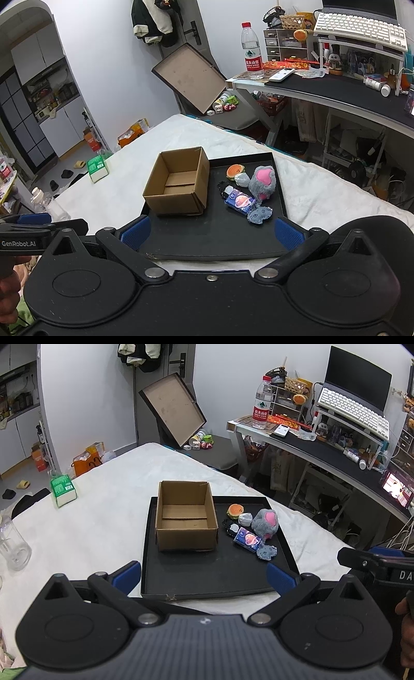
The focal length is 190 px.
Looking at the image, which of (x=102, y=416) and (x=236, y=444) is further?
(x=102, y=416)

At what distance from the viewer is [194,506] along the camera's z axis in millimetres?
642

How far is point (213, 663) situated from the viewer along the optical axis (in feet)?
0.13

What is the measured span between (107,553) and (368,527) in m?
1.32

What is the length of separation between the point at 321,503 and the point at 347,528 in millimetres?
218

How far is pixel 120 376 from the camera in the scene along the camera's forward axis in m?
1.31

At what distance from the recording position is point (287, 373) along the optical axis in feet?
2.47

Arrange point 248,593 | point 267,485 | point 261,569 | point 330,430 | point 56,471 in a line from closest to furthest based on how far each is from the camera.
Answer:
1. point 248,593
2. point 261,569
3. point 330,430
4. point 267,485
5. point 56,471

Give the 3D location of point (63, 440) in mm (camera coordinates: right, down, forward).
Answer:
(-1228, -667, 1225)

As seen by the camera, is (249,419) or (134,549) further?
(249,419)

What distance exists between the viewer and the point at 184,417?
106.0 cm

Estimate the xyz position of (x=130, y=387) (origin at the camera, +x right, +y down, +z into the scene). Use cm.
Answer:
(-74.5, -127.6, 147.3)

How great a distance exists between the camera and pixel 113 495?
68.3cm

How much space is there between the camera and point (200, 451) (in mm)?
1042

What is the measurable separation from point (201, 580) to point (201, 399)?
123.2 cm

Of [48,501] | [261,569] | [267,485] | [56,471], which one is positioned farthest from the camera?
[56,471]

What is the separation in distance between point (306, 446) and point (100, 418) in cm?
169.6

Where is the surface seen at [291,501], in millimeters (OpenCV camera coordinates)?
(491, -86, 1014)

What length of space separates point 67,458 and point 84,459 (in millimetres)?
289

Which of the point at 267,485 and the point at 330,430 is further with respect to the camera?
the point at 267,485

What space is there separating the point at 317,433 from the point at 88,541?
102.0 cm

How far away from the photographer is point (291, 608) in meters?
0.06

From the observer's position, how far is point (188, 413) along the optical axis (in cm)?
108.9
